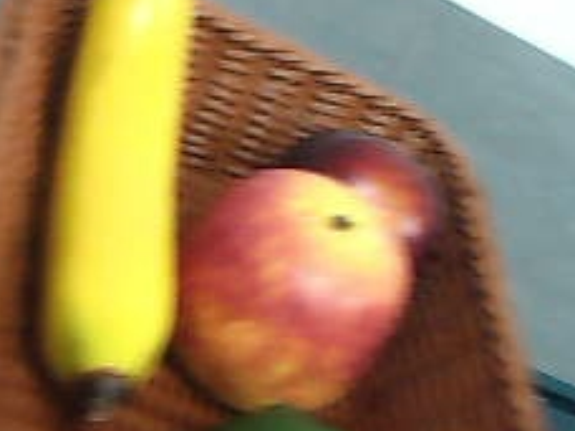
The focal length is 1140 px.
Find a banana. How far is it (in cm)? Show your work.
Position in the image: (112, 205)
Opposite edges: (64, 116), (180, 123)
Size in pixels = √((180 - 64)² + (123 - 116)²) = 116 px
Actual size ≈ 3.7 cm
Depth = focal length · actual size / size in pixels = 1140 · 3.7 / 116 = 36.4 cm
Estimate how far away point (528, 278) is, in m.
0.551
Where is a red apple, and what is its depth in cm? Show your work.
Position in the image: (291, 268)
Opposite edges: (202, 383), (369, 201)
Size in pixels = √((369 - 202)² + (383 - 201)²) = 247 px
Actual size ≈ 7.6 cm
Depth = focal length · actual size / size in pixels = 1140 · 7.6 / 247 = 35.1 cm
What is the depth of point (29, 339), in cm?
33.6
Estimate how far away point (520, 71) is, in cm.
75.6
